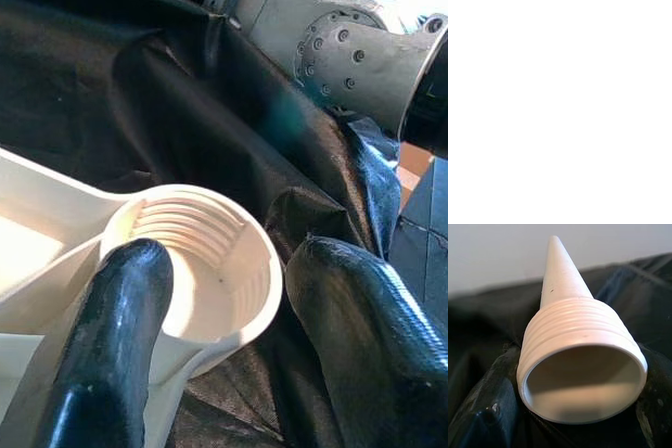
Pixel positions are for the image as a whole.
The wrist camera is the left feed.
Question: How much distance separates the camera from the point at (173,210)?
a. 16 centimeters b. 30 centimeters c. 58 centimeters
Answer: a

Question: Tell me the distance from the viewpoint to the empty threaded socket at (203,258).
a. 30 centimeters b. 17 centimeters
Answer: b

Question: Does the point at (319,293) sit beyond the 4 centimeters mark from the camera?
a. Yes b. No
Answer: a

Question: I need the actual distance from the point at (226,210) to the empty threaded socket at (203,258), not the on-screen one. A rough figure will do.
Answer: 2 centimeters

Question: How much distance separates the camera from the point at (226,210)?
a. 10 centimeters b. 16 centimeters
Answer: b

